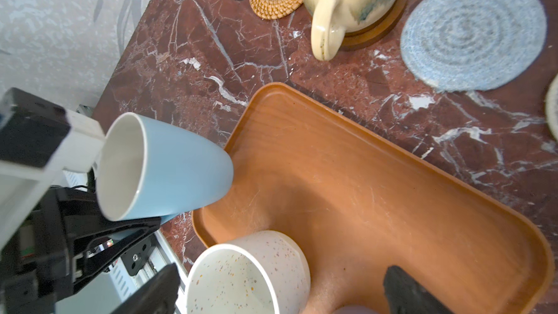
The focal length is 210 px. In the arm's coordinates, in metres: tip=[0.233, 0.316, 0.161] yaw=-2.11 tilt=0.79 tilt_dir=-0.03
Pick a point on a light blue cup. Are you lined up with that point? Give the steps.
Light blue cup: at (165, 172)
Where the gripper would land if it went straight down: (337, 231)
Error right in the image ≈ -0.107 m
Error up in the image ≈ 0.052 m
Image right, in the arm's axes = (cos(yaw), sin(yaw)) = (cos(-2.11), sin(-2.11)) = (-0.513, -0.858)
Image up, in the arm's axes = (-sin(yaw), cos(yaw)) = (0.858, -0.513)
Move = error right × image right + error up × image up = -0.107 × (-0.513, -0.858) + 0.052 × (0.858, -0.513) = (0.100, 0.065) m
New position = tip + move = (0.233, 0.316) + (0.100, 0.065) = (0.333, 0.381) m
Length of the move = √(0.100² + 0.065²) = 0.119 m
Lined up (within 0.02 m)? 0.119 ≥ 0.02, so no
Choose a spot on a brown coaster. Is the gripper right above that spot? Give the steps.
Brown coaster: at (360, 38)
Where the gripper would land if it went straight down: (337, 231)
Error right in the image ≈ 0.039 m
Error up in the image ≈ 0.196 m
Image right, in the arm's axes = (cos(yaw), sin(yaw)) = (cos(-2.11), sin(-2.11)) = (-0.513, -0.858)
Image up, in the arm's axes = (-sin(yaw), cos(yaw)) = (0.858, -0.513)
Move = error right × image right + error up × image up = 0.039 × (-0.513, -0.858) + 0.196 × (0.858, -0.513) = (0.148, -0.134) m
New position = tip + move = (0.233, 0.316) + (0.148, -0.134) = (0.381, 0.182) m
Length of the move = √(0.148² + (-0.134)²) = 0.200 m
Lined up (within 0.02 m)? 0.200 ≥ 0.02, so no
